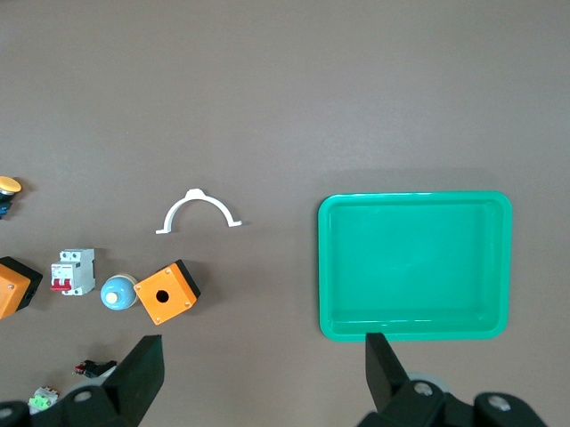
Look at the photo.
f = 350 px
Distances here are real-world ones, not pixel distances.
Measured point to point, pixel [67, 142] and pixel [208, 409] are 56.2 centimeters apart.
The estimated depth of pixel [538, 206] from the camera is 61.0 centimeters.
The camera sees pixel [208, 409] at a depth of 65.8 centimeters.
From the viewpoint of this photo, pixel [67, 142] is 61.3 centimeters away.
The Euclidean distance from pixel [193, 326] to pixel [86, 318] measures 20.4 centimeters.
